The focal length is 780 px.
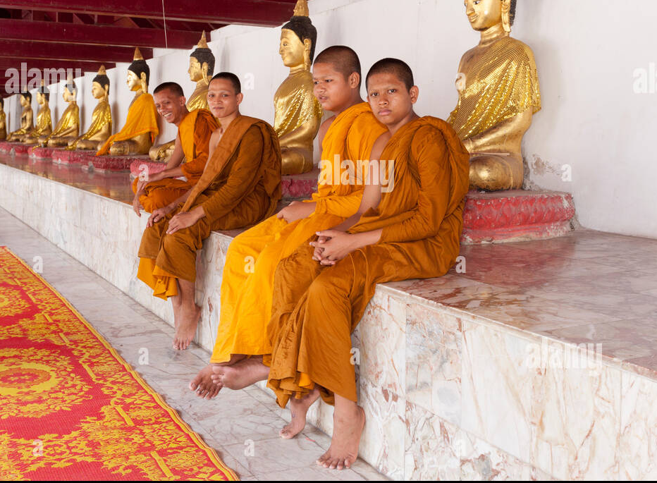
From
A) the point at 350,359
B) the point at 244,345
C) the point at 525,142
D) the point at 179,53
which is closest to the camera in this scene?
the point at 350,359

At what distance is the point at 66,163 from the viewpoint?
31.8 feet

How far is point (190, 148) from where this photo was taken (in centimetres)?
421

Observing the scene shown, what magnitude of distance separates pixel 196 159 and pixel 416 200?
1.90 meters

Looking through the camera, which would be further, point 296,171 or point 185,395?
point 296,171

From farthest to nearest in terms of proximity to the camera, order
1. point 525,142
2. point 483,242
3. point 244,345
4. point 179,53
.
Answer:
1. point 179,53
2. point 525,142
3. point 483,242
4. point 244,345

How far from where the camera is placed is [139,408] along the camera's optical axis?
2844 mm

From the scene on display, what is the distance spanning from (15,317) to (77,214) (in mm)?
2118

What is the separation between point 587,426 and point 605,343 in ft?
0.63

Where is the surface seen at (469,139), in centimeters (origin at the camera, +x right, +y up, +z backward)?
(70, 50, -383)

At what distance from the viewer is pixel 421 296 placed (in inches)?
88.6

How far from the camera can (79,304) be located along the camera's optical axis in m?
4.65

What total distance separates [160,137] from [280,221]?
22.1 feet

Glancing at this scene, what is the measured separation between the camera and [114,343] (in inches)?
149

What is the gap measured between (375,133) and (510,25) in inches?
63.7

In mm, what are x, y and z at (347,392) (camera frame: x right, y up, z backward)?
(57, -441, -2305)

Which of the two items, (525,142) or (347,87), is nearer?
(347,87)

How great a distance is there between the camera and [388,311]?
93.9 inches

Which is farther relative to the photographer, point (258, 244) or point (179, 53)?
point (179, 53)

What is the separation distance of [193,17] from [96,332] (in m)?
3.52

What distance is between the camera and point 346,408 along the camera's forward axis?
237 centimetres

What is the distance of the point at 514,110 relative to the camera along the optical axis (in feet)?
12.6

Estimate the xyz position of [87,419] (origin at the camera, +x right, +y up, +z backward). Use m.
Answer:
(-0.82, -0.60, -2.72)
